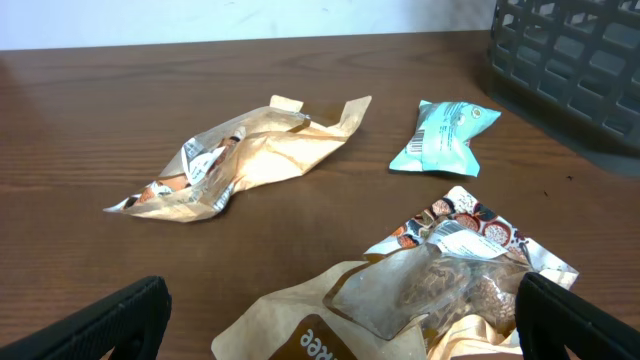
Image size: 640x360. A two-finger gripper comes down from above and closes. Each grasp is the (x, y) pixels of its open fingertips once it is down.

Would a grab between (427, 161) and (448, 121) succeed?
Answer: No

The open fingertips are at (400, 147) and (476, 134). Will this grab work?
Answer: No

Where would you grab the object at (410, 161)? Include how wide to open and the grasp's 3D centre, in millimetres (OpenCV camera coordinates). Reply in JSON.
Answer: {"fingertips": [[404, 129], [476, 151]], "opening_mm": 75, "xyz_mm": [119, -41, 331]}

